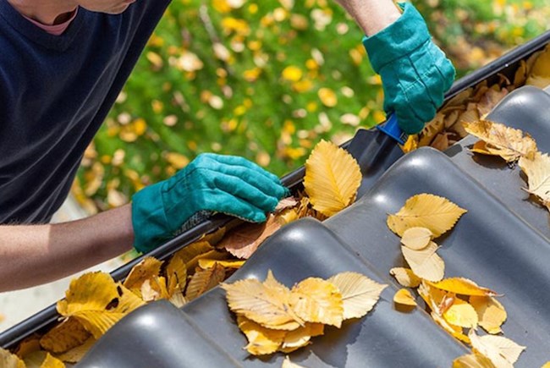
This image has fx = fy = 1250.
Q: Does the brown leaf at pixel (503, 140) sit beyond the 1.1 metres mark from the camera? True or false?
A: true
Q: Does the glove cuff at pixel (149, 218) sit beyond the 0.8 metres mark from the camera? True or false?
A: true
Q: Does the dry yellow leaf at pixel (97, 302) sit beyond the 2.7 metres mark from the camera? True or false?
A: false
